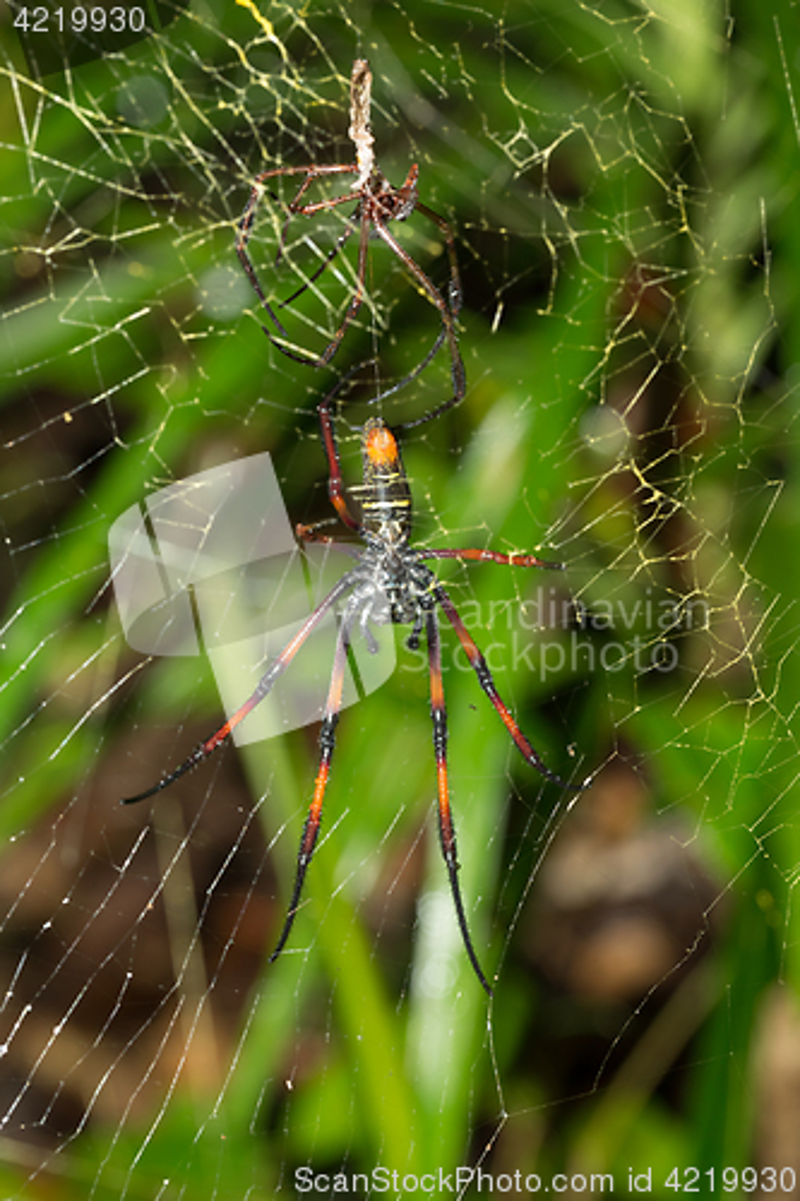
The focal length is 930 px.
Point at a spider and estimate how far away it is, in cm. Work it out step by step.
Pixel: (383, 601)
Endpoints: (383, 423), (484, 986)
Apparent size = sqrt((484 - 383)**2 + (986 - 423)**2) = 572 px
True size ~ 11.0 cm
Distance from the camera = focal length * true size / apparent size = 930 * 11.0 / 572 = 17.9 cm
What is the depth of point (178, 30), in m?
0.23
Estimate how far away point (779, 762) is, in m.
0.18
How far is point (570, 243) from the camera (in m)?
0.22
